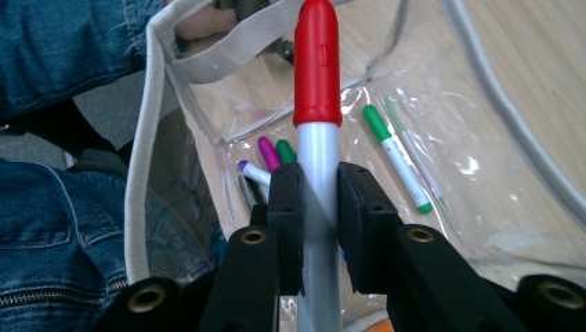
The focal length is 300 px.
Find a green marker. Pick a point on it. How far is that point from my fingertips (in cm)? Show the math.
Where the fingertips would meet: at (316, 183), depth ≈ 11.2 cm
Green marker: at (397, 155), depth ≈ 32.6 cm
Ahead = object depth - fingertip depth = 32.6 - 11.2 = 21.4 cm
Right of the fingertips ≈ 10.5 cm
Down from the fingertips ≈ -1.8 cm
Total distance = sqrt(ahead^2 + right^2 + down^2) = sqrt(21.4^2 + 10.5^2 + (-1.8)^2) = 23.9 cm
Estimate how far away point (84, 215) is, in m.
0.283
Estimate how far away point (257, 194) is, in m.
0.323
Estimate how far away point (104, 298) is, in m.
0.272
